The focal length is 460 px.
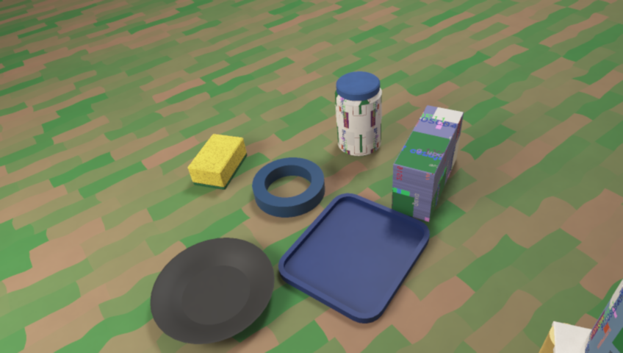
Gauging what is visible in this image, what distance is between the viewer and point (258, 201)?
710 millimetres

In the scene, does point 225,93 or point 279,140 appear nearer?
point 279,140

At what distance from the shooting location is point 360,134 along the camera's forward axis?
2.489 feet

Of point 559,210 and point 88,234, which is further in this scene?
point 88,234

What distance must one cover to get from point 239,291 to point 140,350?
137 millimetres

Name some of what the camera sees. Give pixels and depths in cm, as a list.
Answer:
- plate [212, 290]: 61.2 cm
- sponge [217, 162]: 75.5 cm
- box [426, 162]: 62.8 cm

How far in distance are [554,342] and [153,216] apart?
578mm

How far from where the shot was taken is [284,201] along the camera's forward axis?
2.284 feet

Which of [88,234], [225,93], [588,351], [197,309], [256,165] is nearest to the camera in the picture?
[588,351]

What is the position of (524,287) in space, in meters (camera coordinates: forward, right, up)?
(0.578, 0.270, -0.140)

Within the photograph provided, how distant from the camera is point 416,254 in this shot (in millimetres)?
617

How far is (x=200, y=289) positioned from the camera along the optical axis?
24.24 inches

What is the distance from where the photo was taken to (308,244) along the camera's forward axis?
65.7cm

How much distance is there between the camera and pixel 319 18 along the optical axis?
48.87 inches

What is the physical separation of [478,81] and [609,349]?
2.271 ft

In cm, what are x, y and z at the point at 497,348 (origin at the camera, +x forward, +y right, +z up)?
(52.3, 21.2, -19.7)

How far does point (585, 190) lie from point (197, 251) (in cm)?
58.3

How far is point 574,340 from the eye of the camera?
0.40 meters
